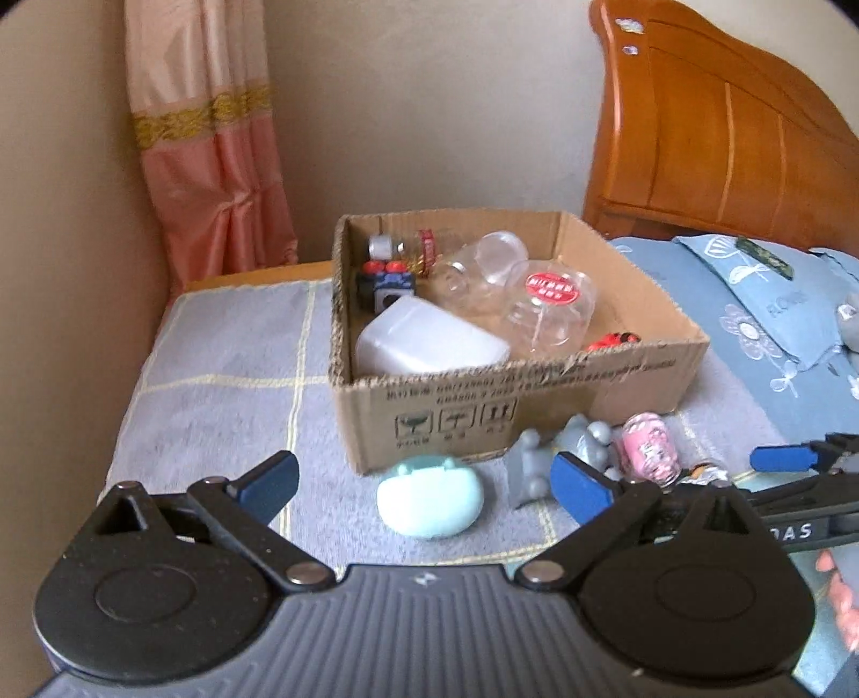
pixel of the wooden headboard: [719, 124]
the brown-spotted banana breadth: brown-spotted banana not found
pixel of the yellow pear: not visible
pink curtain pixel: [209, 161]
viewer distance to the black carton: not in this picture
